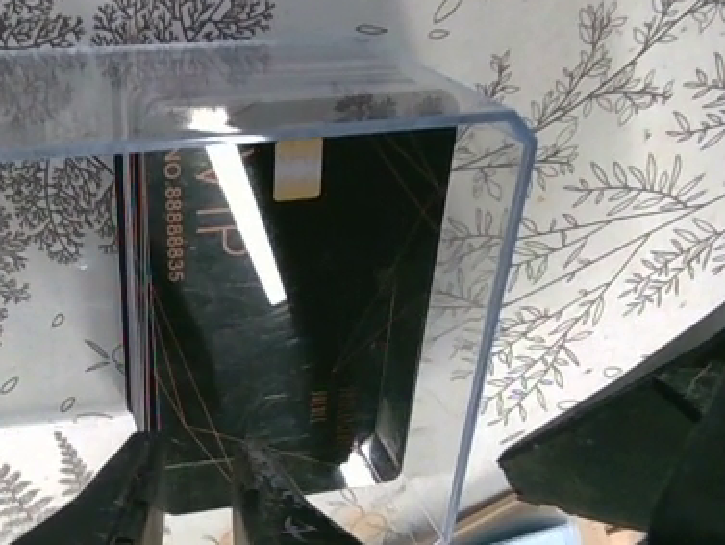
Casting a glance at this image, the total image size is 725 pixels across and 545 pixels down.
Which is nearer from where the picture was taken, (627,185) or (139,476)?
(139,476)

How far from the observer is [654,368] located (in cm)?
15.9

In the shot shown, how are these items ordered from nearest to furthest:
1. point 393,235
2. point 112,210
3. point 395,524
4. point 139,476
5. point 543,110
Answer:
point 139,476 < point 393,235 < point 112,210 < point 543,110 < point 395,524

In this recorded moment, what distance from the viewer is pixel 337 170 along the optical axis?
0.145m

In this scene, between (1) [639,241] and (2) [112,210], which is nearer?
(2) [112,210]

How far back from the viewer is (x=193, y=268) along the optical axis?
0.143m

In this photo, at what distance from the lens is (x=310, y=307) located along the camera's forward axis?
15.4cm

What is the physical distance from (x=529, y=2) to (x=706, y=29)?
0.048 meters

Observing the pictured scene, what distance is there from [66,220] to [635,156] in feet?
0.465

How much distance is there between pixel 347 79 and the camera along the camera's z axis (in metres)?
0.168

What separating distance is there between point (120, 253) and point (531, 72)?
10.3cm

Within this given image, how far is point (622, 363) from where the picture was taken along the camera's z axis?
25.9cm

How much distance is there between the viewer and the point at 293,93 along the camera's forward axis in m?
0.152

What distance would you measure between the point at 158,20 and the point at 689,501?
0.136 m

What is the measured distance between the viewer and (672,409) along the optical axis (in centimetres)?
16.0

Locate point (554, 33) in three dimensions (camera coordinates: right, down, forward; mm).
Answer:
(42, -53, 202)

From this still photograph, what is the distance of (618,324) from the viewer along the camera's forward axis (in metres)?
0.251

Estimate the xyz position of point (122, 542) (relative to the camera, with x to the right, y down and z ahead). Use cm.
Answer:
(-2.7, 3.0, 8.7)

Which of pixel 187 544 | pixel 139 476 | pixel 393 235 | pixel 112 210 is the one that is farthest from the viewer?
pixel 187 544

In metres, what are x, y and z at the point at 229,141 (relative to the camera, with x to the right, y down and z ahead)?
(-0.021, -0.020, 0.128)

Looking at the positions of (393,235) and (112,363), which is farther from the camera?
(112,363)
